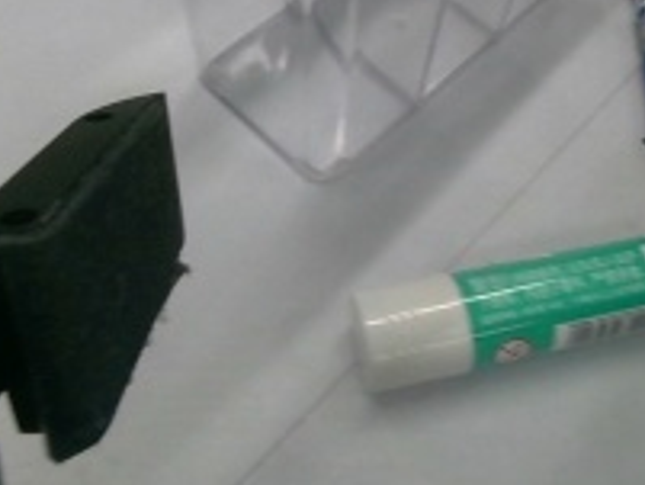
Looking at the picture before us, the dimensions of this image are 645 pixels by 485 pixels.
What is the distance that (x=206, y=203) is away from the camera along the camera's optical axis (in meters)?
0.205

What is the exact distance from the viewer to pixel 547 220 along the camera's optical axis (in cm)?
20.5

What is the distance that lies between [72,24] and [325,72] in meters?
0.110

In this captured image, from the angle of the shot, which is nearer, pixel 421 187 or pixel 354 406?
pixel 354 406

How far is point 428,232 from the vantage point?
0.664 feet

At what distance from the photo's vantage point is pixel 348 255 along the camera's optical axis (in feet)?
0.654

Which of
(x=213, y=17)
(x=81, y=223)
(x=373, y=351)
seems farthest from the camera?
(x=213, y=17)

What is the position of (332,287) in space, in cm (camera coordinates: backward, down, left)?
(-19.5, 1.2, -0.3)

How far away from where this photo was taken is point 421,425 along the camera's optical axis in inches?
7.10

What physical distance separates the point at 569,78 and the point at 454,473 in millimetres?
134

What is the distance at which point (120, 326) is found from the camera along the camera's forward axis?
0.091 m

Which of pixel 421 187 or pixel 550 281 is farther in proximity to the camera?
pixel 421 187

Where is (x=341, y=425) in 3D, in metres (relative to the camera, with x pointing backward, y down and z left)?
(-0.180, 0.047, -0.005)

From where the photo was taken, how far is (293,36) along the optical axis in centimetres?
16.1

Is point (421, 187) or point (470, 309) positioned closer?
point (470, 309)

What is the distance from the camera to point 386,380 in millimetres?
169

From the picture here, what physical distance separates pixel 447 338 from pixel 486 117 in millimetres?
86

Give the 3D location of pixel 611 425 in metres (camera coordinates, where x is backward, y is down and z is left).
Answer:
(-0.181, 0.048, -0.076)

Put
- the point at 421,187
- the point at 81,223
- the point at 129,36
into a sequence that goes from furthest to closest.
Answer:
1. the point at 129,36
2. the point at 421,187
3. the point at 81,223

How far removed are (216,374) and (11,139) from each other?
0.095 m

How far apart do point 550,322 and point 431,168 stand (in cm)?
6.4

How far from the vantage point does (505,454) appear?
0.582 feet
